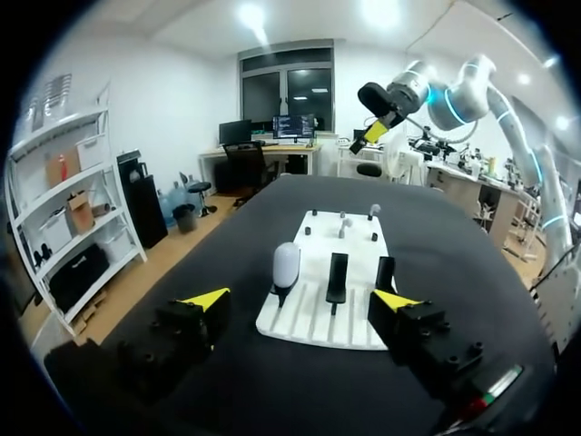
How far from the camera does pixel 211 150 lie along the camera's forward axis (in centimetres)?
253.0

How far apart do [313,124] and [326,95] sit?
2.253 ft

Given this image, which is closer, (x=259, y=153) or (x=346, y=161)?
(x=259, y=153)

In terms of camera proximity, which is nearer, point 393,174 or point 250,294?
point 250,294

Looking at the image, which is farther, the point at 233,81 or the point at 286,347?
the point at 233,81

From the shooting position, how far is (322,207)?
1.538 ft

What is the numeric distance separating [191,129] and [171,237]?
1.499 metres

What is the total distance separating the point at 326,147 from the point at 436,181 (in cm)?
165.3

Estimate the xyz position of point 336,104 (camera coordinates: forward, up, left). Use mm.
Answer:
(2380, 1730, -546)

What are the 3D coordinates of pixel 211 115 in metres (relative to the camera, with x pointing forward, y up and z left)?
(2.398, 1.645, 1.362)

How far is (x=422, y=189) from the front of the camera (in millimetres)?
623

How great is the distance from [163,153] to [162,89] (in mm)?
847

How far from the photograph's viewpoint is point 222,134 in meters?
2.574

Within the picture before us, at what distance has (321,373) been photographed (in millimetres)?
130

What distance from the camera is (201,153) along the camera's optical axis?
94.82 inches

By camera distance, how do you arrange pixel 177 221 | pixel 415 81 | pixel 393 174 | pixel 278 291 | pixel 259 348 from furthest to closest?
pixel 177 221 > pixel 393 174 > pixel 415 81 > pixel 278 291 > pixel 259 348

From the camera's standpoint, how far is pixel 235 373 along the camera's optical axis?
12.8 centimetres

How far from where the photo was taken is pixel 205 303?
3.16 inches

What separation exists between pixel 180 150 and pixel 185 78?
1.066 metres

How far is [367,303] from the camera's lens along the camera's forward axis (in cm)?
19.7

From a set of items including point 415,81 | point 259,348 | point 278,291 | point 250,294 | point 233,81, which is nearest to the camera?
point 259,348

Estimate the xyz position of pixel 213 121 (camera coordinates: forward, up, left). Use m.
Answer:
(2.490, 1.587, 1.342)

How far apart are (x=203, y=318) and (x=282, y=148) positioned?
229.6 centimetres
